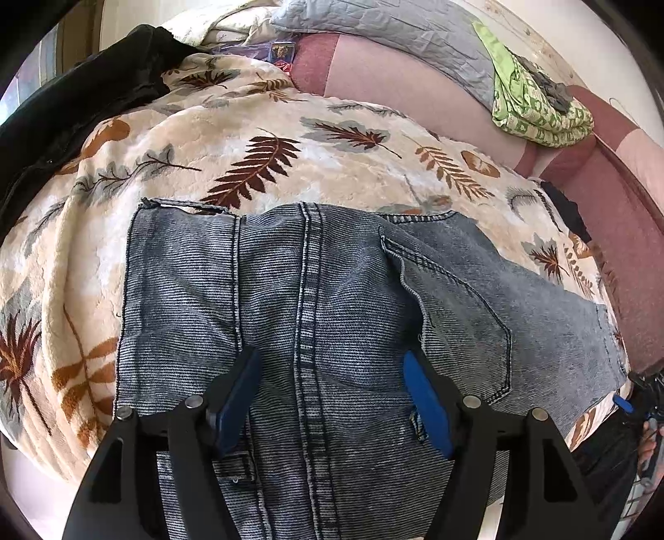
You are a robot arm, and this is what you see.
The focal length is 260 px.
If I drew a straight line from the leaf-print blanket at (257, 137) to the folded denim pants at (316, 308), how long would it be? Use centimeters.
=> 23.9cm
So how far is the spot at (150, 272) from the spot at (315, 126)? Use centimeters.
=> 30.6cm
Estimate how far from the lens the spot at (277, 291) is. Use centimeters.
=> 11.8cm
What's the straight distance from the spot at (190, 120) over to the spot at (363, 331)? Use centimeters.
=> 27.6cm
